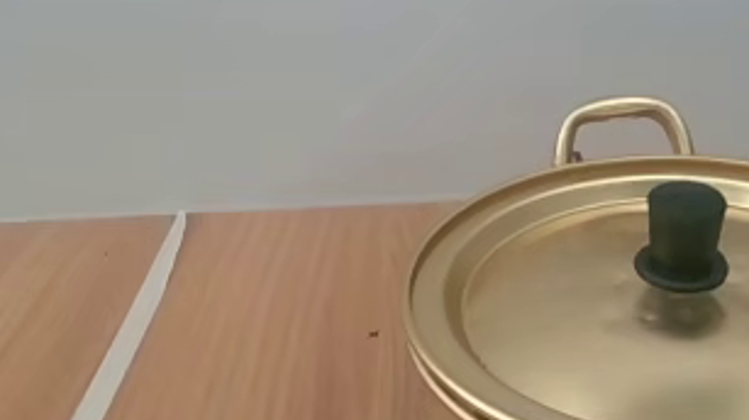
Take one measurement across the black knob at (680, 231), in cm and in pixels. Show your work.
Actual span ≈ 3.2 cm
Opposite edges: (680, 181), (680, 291)
Span in pixels = 291 - 181 = 110 px
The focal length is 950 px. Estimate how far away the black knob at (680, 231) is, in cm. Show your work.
Distance = focal length · actual span / span in pixels = 950 · 3.2 / 110 = 27.6 cm
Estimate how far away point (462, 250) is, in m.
0.314
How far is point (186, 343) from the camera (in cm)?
39.8
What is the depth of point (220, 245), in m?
0.469
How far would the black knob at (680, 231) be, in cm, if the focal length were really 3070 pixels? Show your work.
Distance = focal length · actual span / span in pixels = 3070 · 3.2 / 110 = 89.3 cm
